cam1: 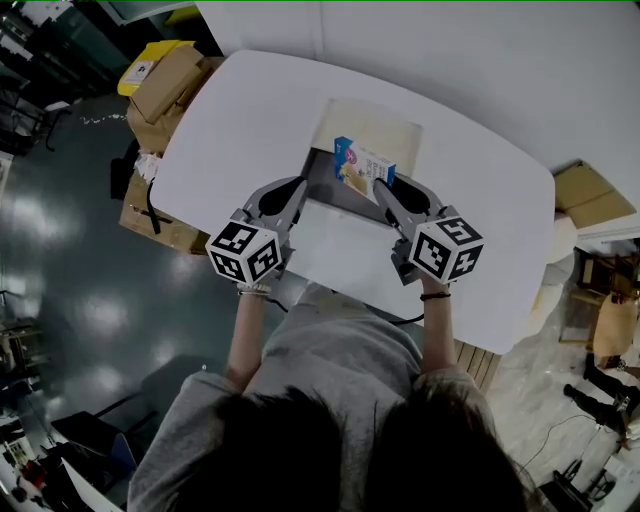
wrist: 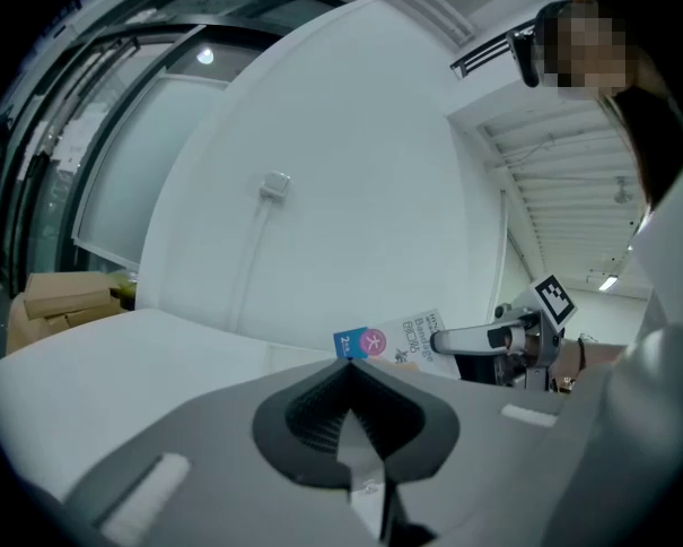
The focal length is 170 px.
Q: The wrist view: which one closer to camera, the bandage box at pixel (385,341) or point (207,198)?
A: That's the bandage box at pixel (385,341).
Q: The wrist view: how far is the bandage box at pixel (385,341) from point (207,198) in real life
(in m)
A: About 0.668 m apart.
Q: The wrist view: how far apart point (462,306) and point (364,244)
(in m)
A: roughly 0.931 m
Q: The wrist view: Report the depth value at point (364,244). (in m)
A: 0.707 m, roughly.
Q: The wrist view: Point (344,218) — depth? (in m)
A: Close to 0.666 m.
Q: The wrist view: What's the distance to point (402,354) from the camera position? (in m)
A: Maybe 0.177 m.
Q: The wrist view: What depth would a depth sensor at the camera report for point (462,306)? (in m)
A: The camera is 1.064 m from point (462,306).
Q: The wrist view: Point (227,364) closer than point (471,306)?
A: yes
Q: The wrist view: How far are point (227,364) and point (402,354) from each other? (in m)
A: My estimate is 0.420 m.
